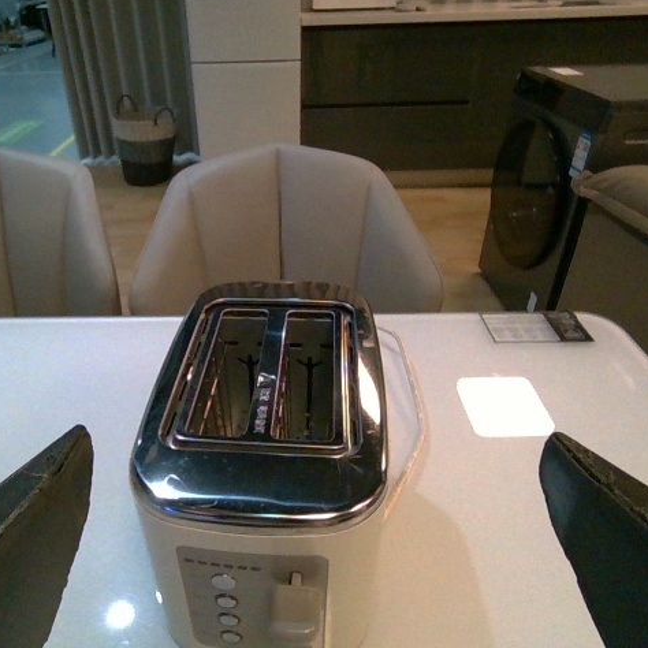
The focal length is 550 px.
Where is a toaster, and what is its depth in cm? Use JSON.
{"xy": [260, 453], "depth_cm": 31.0}
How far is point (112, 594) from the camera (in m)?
0.437
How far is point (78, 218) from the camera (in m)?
0.906
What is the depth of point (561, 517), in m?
0.094
